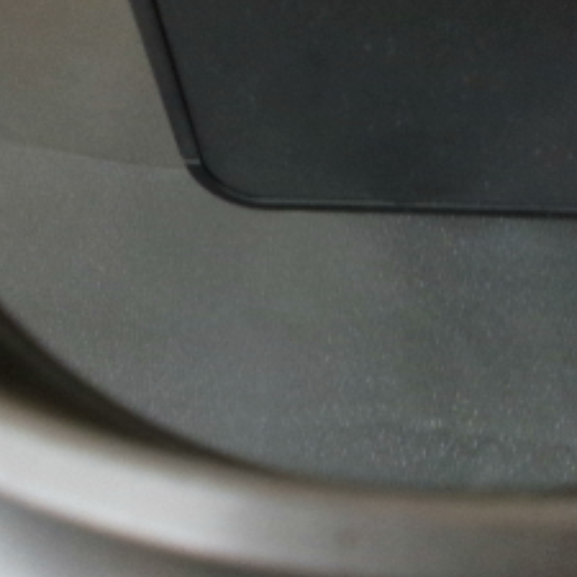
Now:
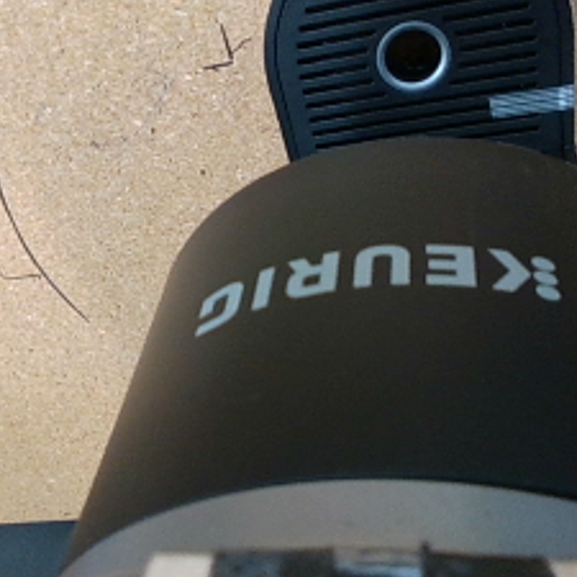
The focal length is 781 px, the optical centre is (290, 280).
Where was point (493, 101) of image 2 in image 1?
out of view
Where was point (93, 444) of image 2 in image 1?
out of view
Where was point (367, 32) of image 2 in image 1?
out of view
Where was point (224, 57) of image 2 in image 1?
out of view
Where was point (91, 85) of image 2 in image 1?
out of view
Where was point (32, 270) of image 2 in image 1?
out of view
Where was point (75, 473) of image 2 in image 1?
out of view
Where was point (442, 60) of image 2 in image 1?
out of view
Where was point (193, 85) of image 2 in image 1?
out of view
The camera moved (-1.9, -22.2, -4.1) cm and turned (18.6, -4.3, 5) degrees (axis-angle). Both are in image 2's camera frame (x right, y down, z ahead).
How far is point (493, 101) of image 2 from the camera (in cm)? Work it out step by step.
In image 1: out of view, so can't triangulate
Depth by eye ≈ 31.5 cm
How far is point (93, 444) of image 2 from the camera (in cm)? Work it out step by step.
In image 1: out of view, so can't triangulate
Depth by eye ≈ 54.2 cm
